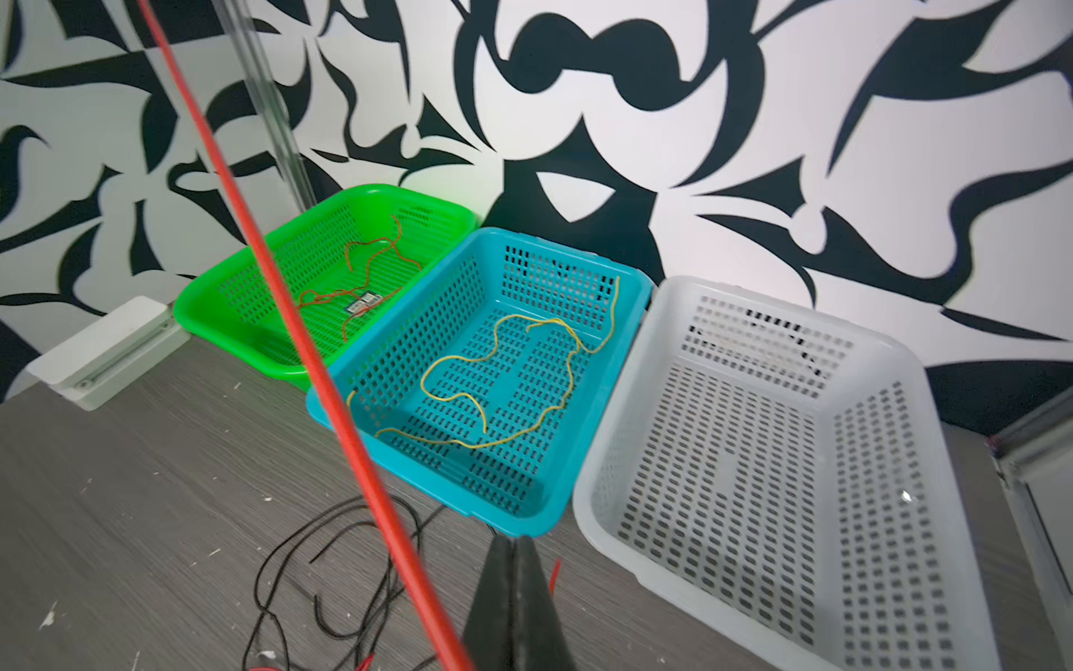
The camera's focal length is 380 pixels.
<question>The white basket at x=765, y=487 stays where it is. Does the green basket at x=225, y=308 need to be moved left or right to reach it?</question>
<answer>right</answer>
<question>To reach the green basket at x=225, y=308, which way would the blue basket at x=504, y=273 need to slide across the image, right or left?</question>
<answer>left</answer>
<question>Is the gripper opening of 16 centimetres wide enough to fit around the blue basket at x=504, y=273? Yes or no?</question>
<answer>no</answer>
